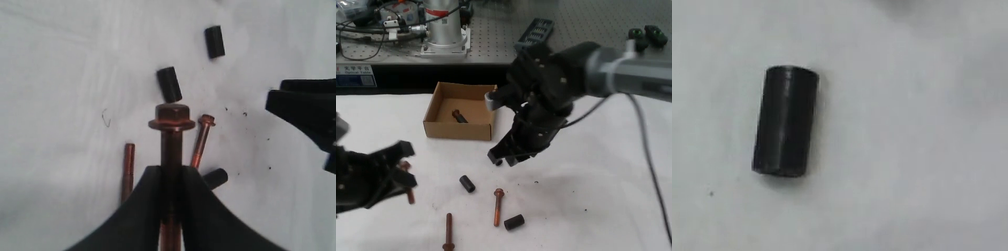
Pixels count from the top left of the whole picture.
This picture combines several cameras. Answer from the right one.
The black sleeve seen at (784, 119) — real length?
Roughly 3.7 centimetres.
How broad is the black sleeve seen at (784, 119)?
About 1.8 centimetres across.
